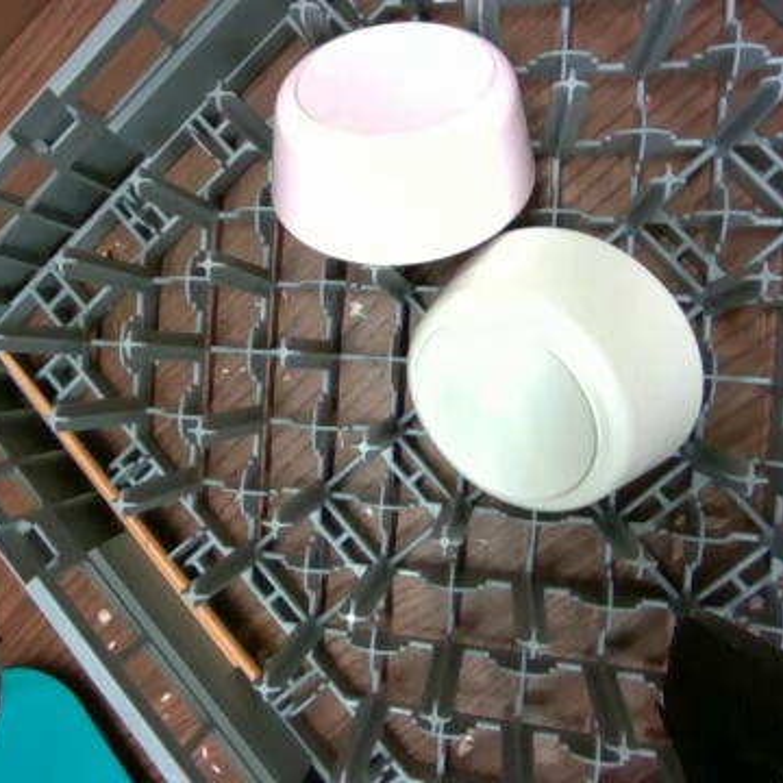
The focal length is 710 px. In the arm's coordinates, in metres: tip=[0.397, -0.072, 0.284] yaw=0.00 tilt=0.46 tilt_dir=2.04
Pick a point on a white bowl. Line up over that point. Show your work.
White bowl: at (555, 359)
Spot straight below the gripper: (439, 458)
Gap right in the picture ≈ 0.044 m
Gap up in the picture ≈ 0.041 m
Picture right, in the arm's axes = (cos(yaw), sin(yaw)) = (cos(0.00), sin(0.00)) = (1.000, 0.000)
Picture up, in the arm's axes = (-sin(yaw), cos(yaw)) = (0.000, 1.000)
Move = gap right * picture right + gap up * picture up = 0.044 * (1.000, 0.000) + 0.041 * (0.000, 1.000) = (0.044, 0.041) m
Goal = tip + move = (0.397, -0.072) + (0.044, 0.041) = (0.441, -0.031) m
Length of the move = sqrt(0.044^2 + 0.041^2) = 0.060 m
Lined up already (within 0.02 m)? 0.060 >= 0.02, so no
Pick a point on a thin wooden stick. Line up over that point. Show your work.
Thin wooden stick: at (212, 618)
Spot straight below the gripper: (439, 458)
Gap right in the picture ≈ -0.126 m
Gap up in the picture ≈ -0.098 m
Picture right, in the arm's axes = (cos(yaw), sin(yaw)) = (cos(0.00), sin(0.00)) = (1.000, 0.000)
Picture up, in the arm's axes = (-sin(yaw), cos(yaw)) = (0.000, 1.000)
Move = gap right * picture right + gap up * picture up = -0.126 * (1.000, 0.000) + (-0.098) * (0.000, 1.000) = (-0.126, -0.098) m
Goal = tip + move = (0.397, -0.072) + (-0.126, -0.098) = (0.271, -0.170) m
Length of the move = sqrt((-0.126)^2 + (-0.098)^2) = 0.160 m
Lined up already (within 0.02 m)? 0.160 >= 0.02, so no
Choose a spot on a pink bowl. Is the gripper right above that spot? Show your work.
Pink bowl: at (405, 153)
Spot straight below the gripper: (439, 458)
Gap right in the picture ≈ -0.010 m
Gap up in the picture ≈ 0.119 m
Picture right, in the arm's axes = (cos(yaw), sin(yaw)) = (cos(0.00), sin(0.00)) = (1.000, 0.000)
Picture up, in the arm's axes = (-sin(yaw), cos(yaw)) = (0.000, 1.000)
Move = gap right * picture right + gap up * picture up = -0.010 * (1.000, 0.000) + 0.119 * (0.000, 1.000) = (-0.010, 0.119) m
Goal = tip + move = (0.397, -0.072) + (-0.010, 0.119) = (0.387, 0.047) m
Length of the move = sqrt((-0.010)^2 + 0.119^2) = 0.119 m
Lined up (within 0.02 m)? 0.119 >= 0.02, so no
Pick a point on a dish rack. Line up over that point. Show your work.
Dish rack: at (327, 618)
Spot straight below the gripper: (439, 458)
Gap right in the picture ≈ -0.065 m
Gap up in the picture ≈ -0.099 m
Picture right, in the arm's axes = (cos(yaw), sin(yaw)) = (cos(0.00), sin(0.00)) = (1.000, 0.000)
Picture up, in the arm's axes = (-sin(yaw), cos(yaw)) = (0.000, 1.000)
Move = gap right * picture right + gap up * picture up = -0.065 * (1.000, 0.000) + (-0.099) * (0.000, 1.000) = (-0.065, -0.099) m
Goal = tip + move = (0.397, -0.072) + (-0.065, -0.099) = (0.332, -0.171) m
Length of the move = sqrt((-0.065)^2 + (-0.099)^2) = 0.118 m
Lined up already (within 0.02 m)? 0.118 >= 0.02, so no
